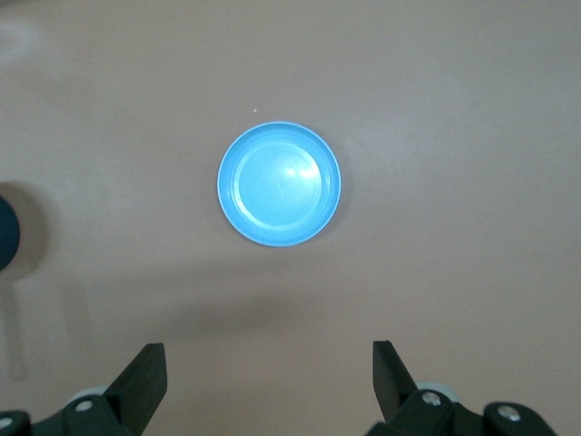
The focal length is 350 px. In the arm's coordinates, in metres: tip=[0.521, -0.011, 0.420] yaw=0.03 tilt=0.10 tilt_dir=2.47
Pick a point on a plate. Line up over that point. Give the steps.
Plate: at (279, 174)
Going straight down, the gripper lands at: (304, 242)
Gap right in the image ≈ -0.039 m
Gap up in the image ≈ 0.111 m
Image right, in the arm's axes = (cos(yaw), sin(yaw)) = (cos(0.03), sin(0.03)) = (1.000, 0.030)
Image up, in the arm's axes = (-sin(yaw), cos(yaw)) = (-0.030, 1.000)
Move = gap right × image right + gap up × image up = -0.039 × (1.000, 0.030) + 0.111 × (-0.030, 1.000) = (-0.042, 0.110) m
Goal = tip + move = (0.521, -0.011) + (-0.042, 0.110) = (0.479, 0.099) m
Length of the move = √((-0.042)² + 0.110²) = 0.118 m
Lined up to begin with (within 0.02 m)? 0.118 ≥ 0.02, so no
